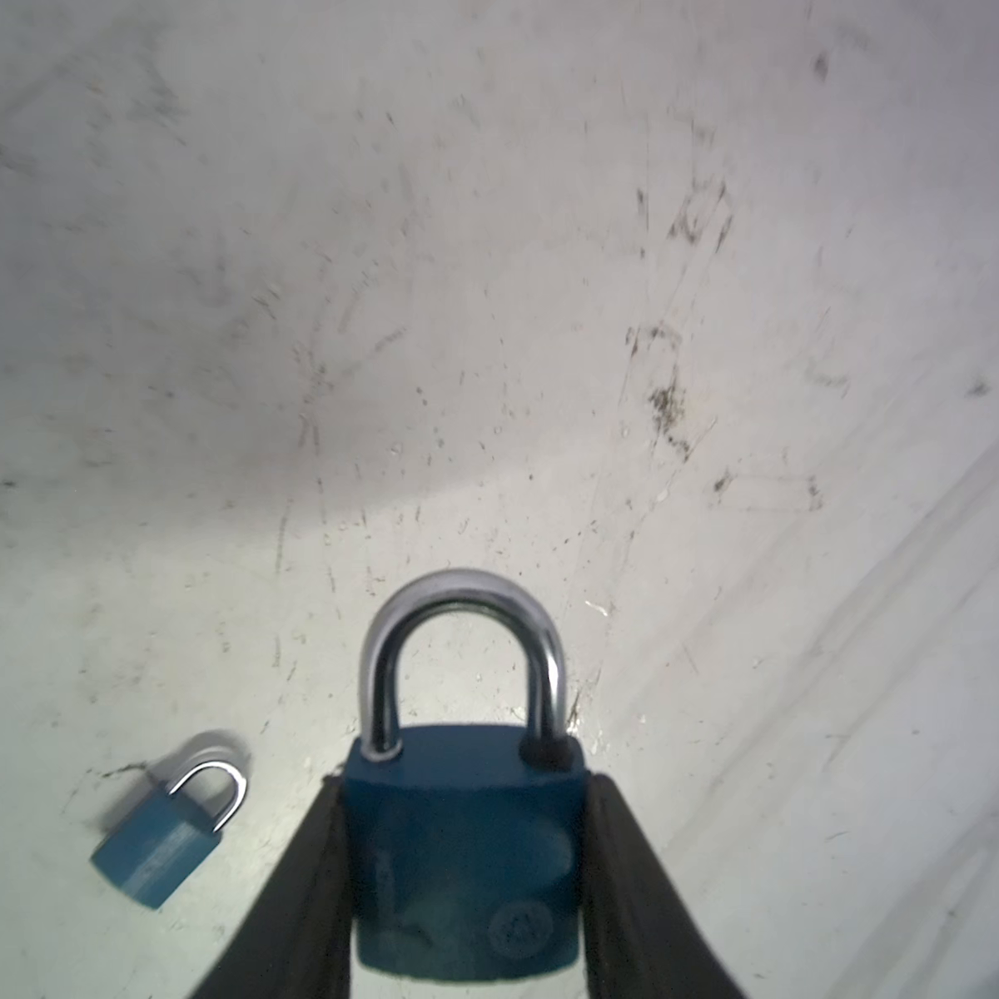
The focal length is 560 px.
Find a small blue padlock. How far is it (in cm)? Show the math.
Position in the image: (165, 837)
Edges: (146, 798), (206, 855)
Span in the image = √((206 - 146)² + (855 - 798)²) = 83 px
Actual span ≈ 2.4 cm
Depth = focal length × actual span / span in the image = 560 × 2.4 / 83 = 16.2 cm
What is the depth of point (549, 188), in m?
0.192
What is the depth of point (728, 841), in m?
0.225
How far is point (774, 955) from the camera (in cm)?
23.4
